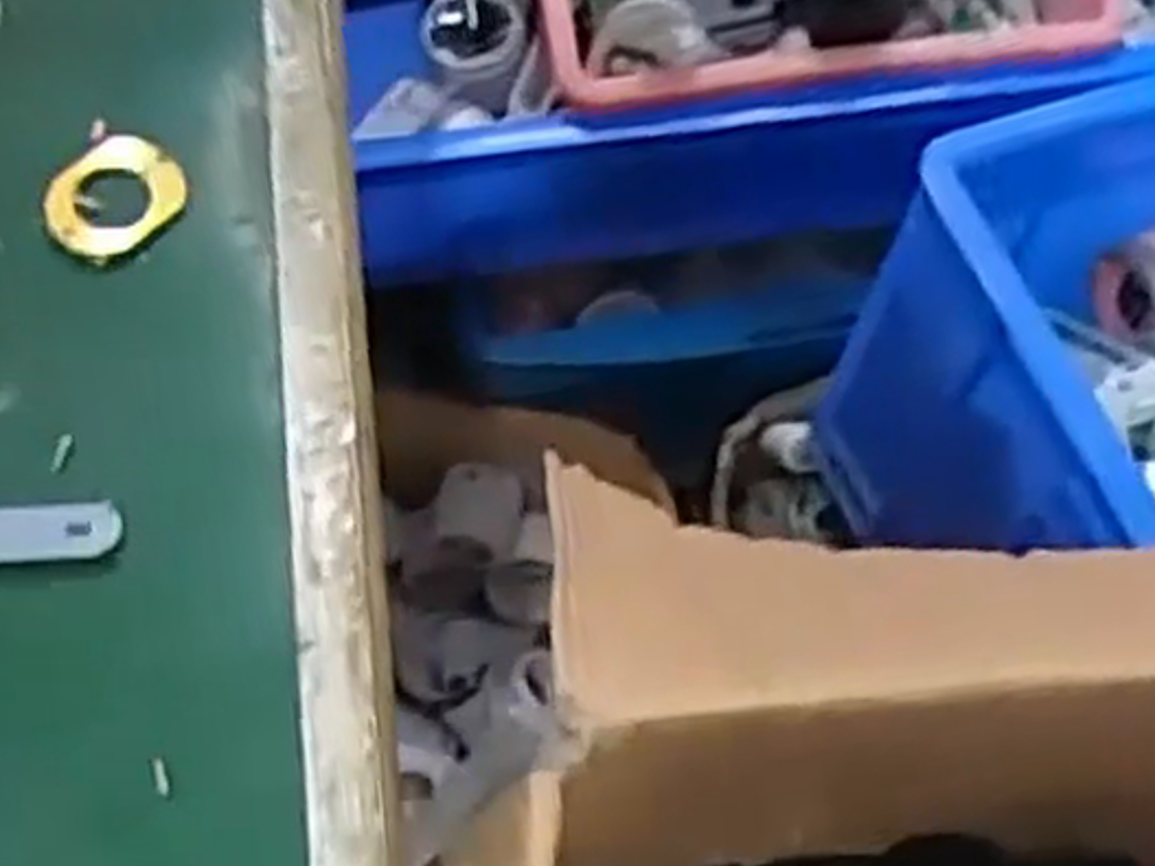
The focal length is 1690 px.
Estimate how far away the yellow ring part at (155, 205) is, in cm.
47.6
